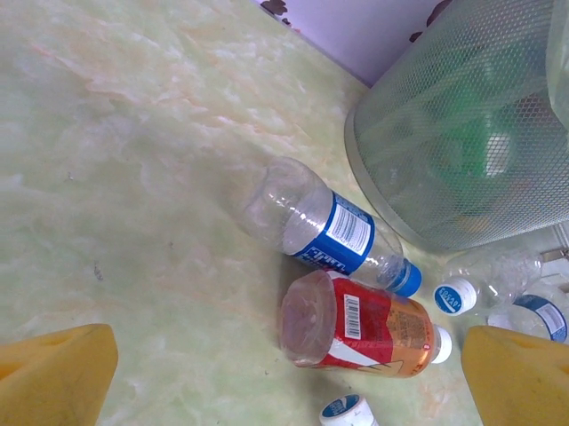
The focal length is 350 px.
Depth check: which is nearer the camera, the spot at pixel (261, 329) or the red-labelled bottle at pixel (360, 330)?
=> the red-labelled bottle at pixel (360, 330)
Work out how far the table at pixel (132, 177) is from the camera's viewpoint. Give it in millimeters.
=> roughly 230 millimeters
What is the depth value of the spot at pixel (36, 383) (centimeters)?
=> roughly 6.5 centimeters
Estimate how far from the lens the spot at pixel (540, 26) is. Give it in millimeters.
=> roughly 216 millimeters
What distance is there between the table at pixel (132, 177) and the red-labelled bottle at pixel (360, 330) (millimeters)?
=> roughly 174 millimeters
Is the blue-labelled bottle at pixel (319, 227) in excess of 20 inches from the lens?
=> no
